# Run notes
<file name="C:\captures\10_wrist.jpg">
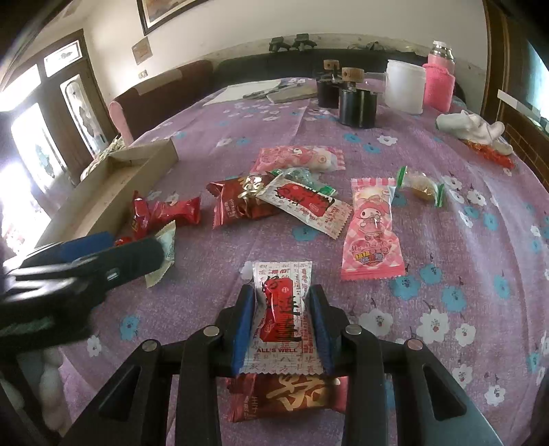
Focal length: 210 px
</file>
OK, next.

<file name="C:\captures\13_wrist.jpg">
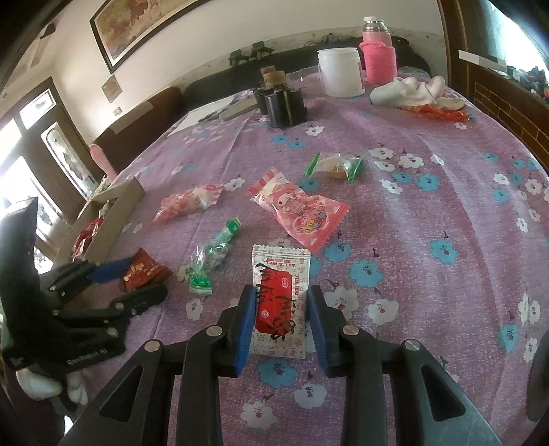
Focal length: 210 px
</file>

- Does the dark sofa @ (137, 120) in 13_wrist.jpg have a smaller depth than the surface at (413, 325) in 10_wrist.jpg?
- no
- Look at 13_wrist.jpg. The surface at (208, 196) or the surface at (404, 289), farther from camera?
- the surface at (208, 196)
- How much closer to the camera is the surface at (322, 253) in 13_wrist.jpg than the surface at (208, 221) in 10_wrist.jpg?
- 3.6 cm
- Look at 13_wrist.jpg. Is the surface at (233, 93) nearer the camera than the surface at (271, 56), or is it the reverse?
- the surface at (271, 56)
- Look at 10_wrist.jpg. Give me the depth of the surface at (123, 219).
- approx. 19.7 cm
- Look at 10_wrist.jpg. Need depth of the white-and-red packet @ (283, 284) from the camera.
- approx. 11.6 cm
